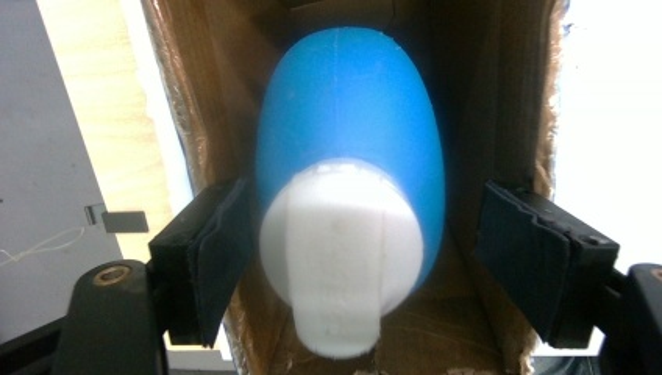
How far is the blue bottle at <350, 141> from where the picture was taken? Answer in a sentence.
That's 76 mm.
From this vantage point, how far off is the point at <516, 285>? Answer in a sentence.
That's 79 mm.
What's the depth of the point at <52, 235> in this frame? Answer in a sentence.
The point at <52, 235> sits about 1117 mm away.
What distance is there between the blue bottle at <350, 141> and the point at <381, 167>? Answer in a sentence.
I'd say 9 mm.
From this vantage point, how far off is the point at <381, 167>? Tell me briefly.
Roughly 74 mm.
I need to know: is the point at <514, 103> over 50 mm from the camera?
Yes
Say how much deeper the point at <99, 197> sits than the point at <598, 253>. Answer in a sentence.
The point at <99, 197> is 272 mm farther back.
